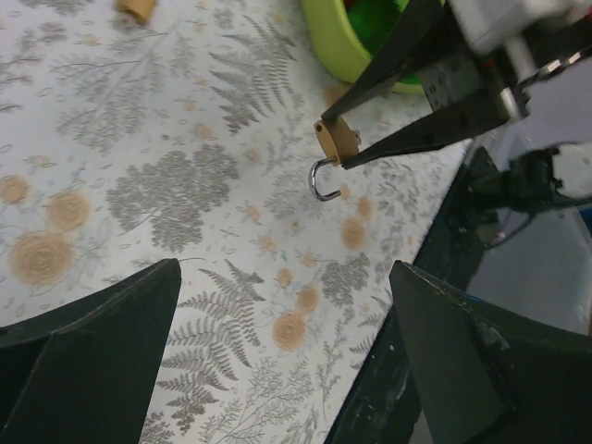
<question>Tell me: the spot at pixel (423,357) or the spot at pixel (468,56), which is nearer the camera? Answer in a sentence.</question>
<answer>Between the spot at pixel (423,357) and the spot at pixel (468,56), the lens is nearest to the spot at pixel (423,357).</answer>
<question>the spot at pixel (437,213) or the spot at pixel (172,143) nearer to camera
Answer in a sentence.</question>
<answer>Comparing how far the spot at pixel (437,213) and the spot at pixel (172,143) are from the camera, the nearer is the spot at pixel (172,143).</answer>
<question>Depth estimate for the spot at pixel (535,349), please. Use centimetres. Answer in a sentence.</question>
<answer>From the lens, the spot at pixel (535,349) is about 6.4 cm away.</answer>
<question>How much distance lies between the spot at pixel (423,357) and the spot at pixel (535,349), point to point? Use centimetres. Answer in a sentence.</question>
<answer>From the spot at pixel (423,357) to the spot at pixel (535,349) it is 5.6 cm.</answer>
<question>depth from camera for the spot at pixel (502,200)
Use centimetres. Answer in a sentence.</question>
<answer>Looking through the camera, the spot at pixel (502,200) is about 57.2 cm away.</answer>
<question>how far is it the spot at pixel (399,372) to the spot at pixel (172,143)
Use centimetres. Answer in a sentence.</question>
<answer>The real-world distance between the spot at pixel (399,372) and the spot at pixel (172,143) is approximately 39.6 cm.</answer>
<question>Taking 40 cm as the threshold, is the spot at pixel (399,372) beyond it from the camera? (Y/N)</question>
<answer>Y</answer>
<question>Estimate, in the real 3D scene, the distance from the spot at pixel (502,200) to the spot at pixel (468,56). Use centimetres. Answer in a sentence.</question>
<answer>The distance of the spot at pixel (502,200) from the spot at pixel (468,56) is about 45.2 cm.</answer>
